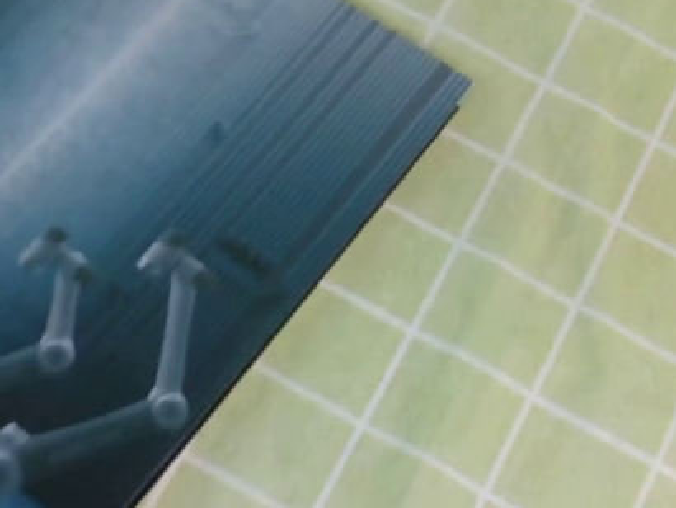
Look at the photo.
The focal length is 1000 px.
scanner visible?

nope

Where along the depth axis is the book at (45, 244), counting from the camera (cm)?

33.8 cm

